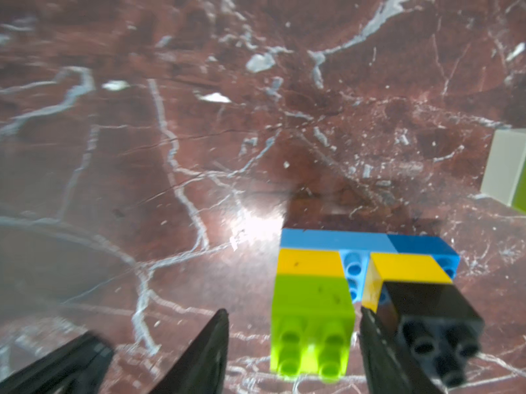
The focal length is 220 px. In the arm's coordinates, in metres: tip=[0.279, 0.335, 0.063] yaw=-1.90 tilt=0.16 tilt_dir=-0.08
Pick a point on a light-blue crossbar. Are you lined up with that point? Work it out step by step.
Light-blue crossbar: pixel (338, 240)
Going straight down, the gripper lands at: (295, 319)
Gap right in the picture ≈ 0.022 m
Gap up in the picture ≈ 0.015 m
Picture right, in the arm's axes = (cos(yaw), sin(yaw)) = (cos(-1.90), sin(-1.90)) = (-0.323, -0.946)
Picture up, in the arm's axes = (-sin(yaw), cos(yaw)) = (0.946, -0.323)
Move = gap right × picture right + gap up × picture up = 0.022 × (-0.323, -0.946) + 0.015 × (0.946, -0.323) = (0.007, -0.026) m
Target = tip + move = (0.279, 0.335) + (0.007, -0.026) = (0.286, 0.309) m
Distance to move = √(0.007² + (-0.026)²) = 0.027 m
Lined up (within 0.02 m)? 0.027 ≥ 0.02, so no
